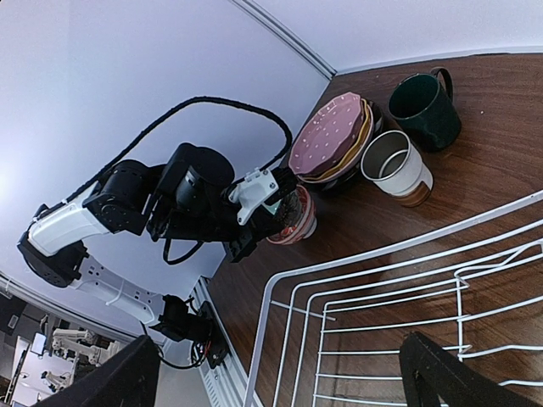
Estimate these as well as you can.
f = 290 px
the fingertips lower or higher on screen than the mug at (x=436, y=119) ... lower
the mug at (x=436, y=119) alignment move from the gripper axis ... right by 8.3 inches and up by 2.2 inches
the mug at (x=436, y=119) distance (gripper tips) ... 14.1 inches
